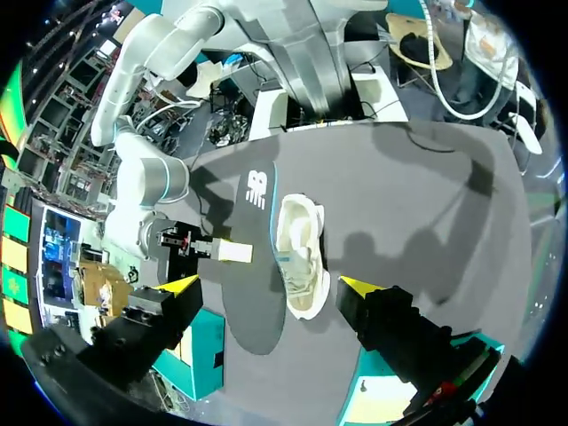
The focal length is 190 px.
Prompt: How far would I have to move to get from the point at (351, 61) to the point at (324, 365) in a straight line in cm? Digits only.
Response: 141.0

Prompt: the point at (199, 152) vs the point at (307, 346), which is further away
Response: point at (199, 152)

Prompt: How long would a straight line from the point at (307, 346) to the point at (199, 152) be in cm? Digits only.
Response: 217.7

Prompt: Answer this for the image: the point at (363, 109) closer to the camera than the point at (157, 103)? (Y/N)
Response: Y

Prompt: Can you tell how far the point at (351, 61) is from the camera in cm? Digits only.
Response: 79.7

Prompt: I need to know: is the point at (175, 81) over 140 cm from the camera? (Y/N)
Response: Y

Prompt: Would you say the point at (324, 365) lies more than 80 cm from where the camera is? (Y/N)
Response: N

